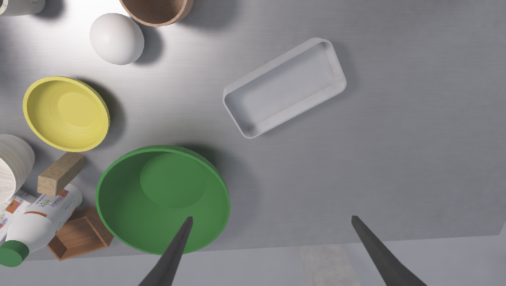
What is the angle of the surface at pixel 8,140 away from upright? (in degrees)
16°
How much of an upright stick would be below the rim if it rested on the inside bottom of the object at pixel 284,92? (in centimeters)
3 centimeters
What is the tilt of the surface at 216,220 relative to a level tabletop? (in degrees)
67°
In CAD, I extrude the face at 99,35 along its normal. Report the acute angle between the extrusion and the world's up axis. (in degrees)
22°
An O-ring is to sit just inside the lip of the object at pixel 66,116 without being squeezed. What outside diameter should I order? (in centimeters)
9 centimeters
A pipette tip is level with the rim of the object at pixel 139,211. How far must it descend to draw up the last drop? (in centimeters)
6 centimeters
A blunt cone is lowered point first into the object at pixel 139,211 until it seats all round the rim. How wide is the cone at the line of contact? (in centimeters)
17 centimeters
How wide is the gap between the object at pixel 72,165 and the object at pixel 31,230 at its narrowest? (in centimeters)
3 centimeters
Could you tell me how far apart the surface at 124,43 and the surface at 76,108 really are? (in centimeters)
14 centimeters
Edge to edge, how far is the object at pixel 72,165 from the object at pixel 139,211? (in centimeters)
4 centimeters
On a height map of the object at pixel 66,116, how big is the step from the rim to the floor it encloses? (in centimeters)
3 centimeters
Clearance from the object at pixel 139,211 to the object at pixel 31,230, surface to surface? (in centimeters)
6 centimeters
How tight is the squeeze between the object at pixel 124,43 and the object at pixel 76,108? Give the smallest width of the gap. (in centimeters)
4 centimeters
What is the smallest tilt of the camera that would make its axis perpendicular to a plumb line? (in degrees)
65°
